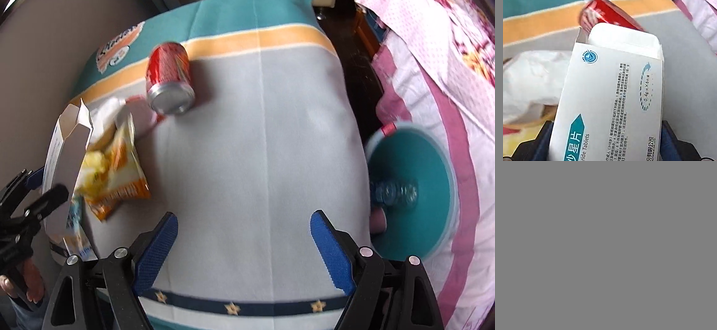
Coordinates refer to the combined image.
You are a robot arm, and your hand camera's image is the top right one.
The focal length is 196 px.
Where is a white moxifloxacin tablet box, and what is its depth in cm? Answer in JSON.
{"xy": [607, 124], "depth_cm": 10.0}
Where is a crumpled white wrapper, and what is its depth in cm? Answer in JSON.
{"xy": [521, 85], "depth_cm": 19.6}
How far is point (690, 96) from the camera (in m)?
0.274
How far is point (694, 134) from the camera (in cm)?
24.2
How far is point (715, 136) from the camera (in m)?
0.247
